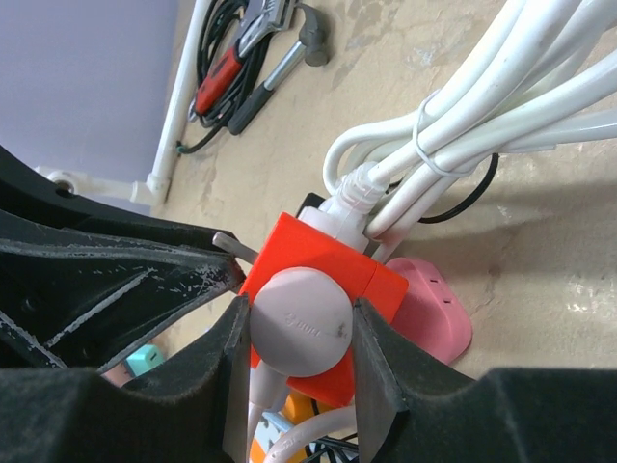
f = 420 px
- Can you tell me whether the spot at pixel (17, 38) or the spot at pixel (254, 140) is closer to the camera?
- the spot at pixel (254, 140)
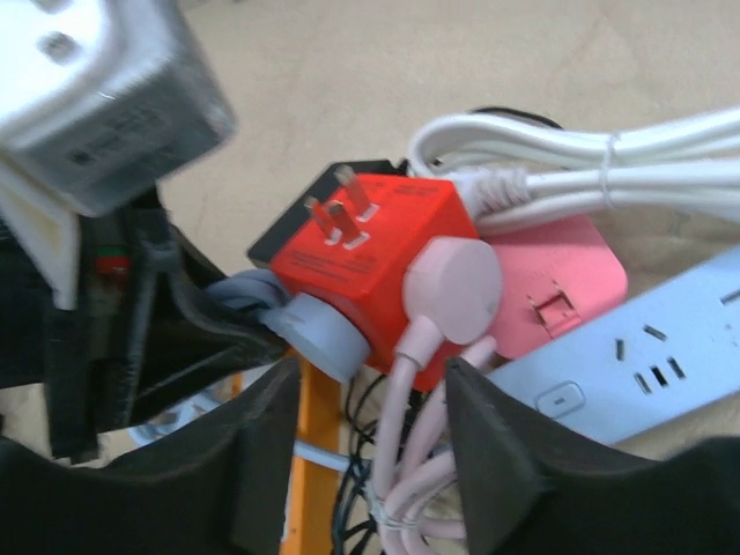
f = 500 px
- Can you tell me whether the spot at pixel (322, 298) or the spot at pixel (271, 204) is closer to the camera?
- the spot at pixel (322, 298)
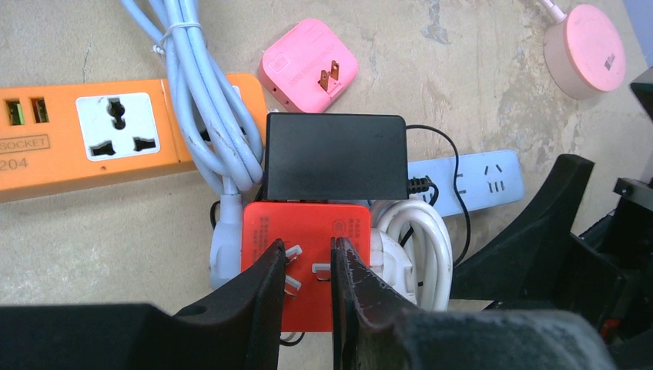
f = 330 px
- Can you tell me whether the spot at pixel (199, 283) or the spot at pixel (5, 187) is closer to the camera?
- the spot at pixel (5, 187)
